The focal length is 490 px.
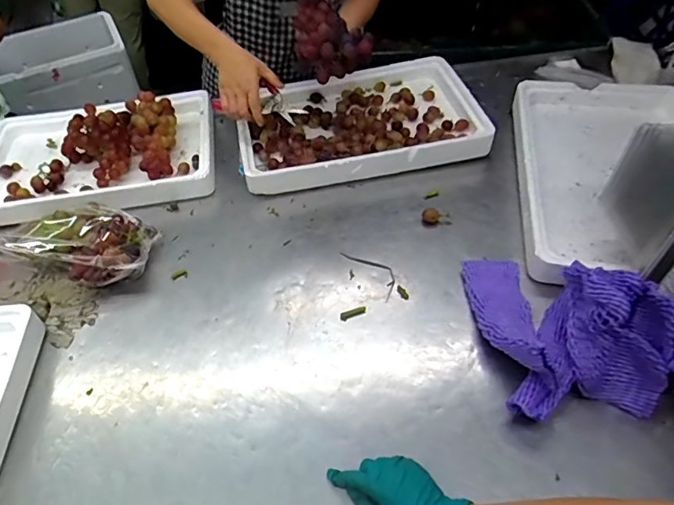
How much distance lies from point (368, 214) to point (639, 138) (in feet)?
1.389

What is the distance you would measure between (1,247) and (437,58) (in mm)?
998

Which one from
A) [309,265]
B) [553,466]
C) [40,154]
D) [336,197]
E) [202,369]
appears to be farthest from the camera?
[40,154]

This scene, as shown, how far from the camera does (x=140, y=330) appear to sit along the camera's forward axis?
74.8cm

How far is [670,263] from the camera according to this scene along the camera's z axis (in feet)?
2.035

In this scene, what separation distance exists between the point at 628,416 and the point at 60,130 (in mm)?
1230

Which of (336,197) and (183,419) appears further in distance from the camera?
(336,197)

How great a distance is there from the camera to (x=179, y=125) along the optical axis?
3.613ft

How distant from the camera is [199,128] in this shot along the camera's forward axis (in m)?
1.076

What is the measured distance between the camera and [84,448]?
24.14 inches

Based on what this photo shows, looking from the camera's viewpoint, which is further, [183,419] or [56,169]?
[56,169]

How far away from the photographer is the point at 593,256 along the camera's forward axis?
800 mm

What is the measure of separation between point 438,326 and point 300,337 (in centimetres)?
20.4

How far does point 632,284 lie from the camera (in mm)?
651

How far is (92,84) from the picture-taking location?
78.64 inches

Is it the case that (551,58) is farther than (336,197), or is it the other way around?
(551,58)

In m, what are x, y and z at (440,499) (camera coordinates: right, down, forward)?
(0.111, 0.268, 0.537)

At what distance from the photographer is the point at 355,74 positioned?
1.132 meters

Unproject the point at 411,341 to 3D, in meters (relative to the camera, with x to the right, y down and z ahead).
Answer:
(0.107, 0.130, 0.718)

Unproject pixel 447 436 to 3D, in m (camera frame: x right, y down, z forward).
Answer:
(0.139, 0.233, 0.628)

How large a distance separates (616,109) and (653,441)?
2.231 ft

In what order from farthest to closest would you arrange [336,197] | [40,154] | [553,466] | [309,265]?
[40,154] > [336,197] > [309,265] > [553,466]

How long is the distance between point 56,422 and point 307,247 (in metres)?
0.463
